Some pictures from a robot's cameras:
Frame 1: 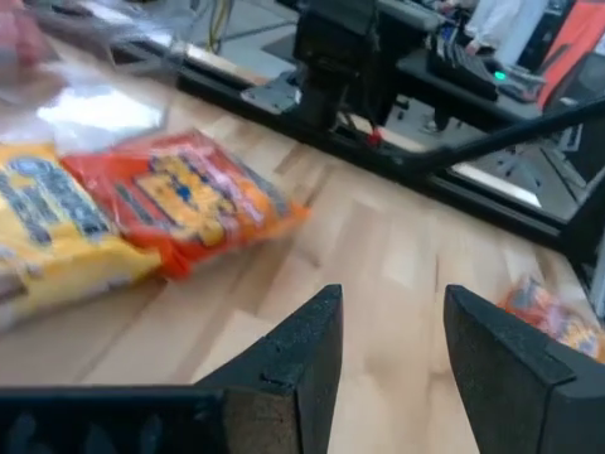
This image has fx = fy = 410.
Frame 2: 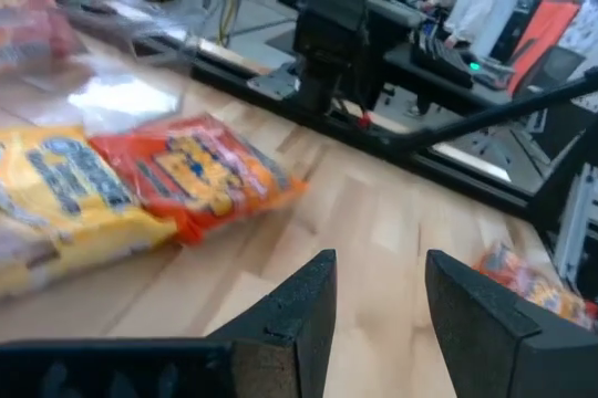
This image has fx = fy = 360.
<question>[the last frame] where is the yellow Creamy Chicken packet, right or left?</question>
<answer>left</answer>
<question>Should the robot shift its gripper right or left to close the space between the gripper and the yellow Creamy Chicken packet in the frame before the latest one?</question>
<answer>left</answer>
